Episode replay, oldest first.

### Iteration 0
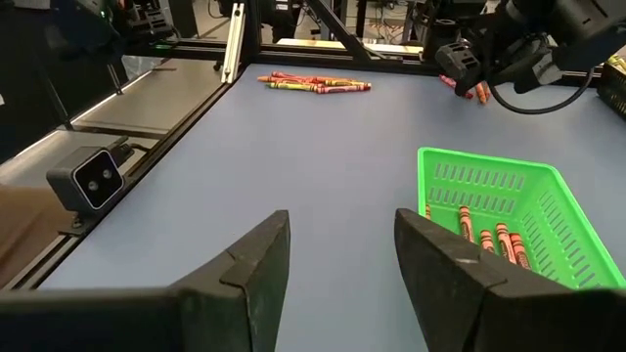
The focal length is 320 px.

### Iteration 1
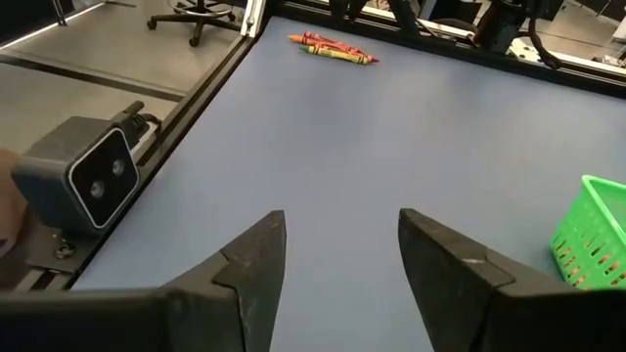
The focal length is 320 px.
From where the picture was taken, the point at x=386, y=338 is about 17 cm away.
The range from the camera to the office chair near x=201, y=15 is 221 cm.
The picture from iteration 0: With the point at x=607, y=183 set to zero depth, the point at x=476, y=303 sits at -28 cm.
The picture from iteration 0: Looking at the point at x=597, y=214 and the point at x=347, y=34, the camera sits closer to the point at x=597, y=214.
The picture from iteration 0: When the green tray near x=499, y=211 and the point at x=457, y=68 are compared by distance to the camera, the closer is the green tray near x=499, y=211.
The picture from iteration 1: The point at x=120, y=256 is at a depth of 17 cm.
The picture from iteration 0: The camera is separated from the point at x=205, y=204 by 31 cm.
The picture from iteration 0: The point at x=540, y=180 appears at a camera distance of 27 cm.
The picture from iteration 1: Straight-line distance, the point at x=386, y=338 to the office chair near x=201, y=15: 251 cm.
